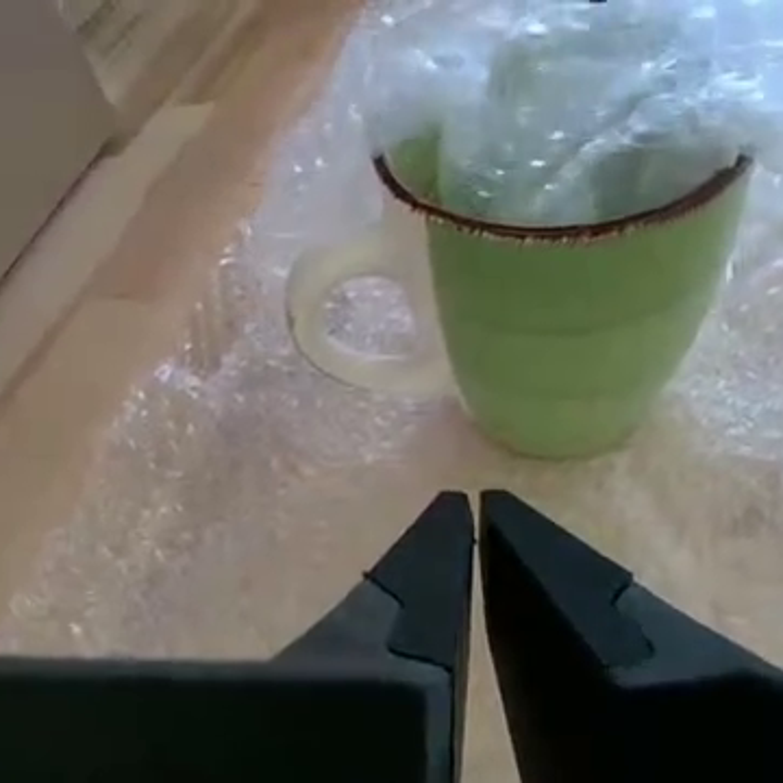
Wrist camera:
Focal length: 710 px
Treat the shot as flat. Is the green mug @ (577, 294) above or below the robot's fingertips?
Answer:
above
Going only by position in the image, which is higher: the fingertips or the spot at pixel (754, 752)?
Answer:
the fingertips
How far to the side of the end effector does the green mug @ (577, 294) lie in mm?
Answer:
right: 31 millimetres
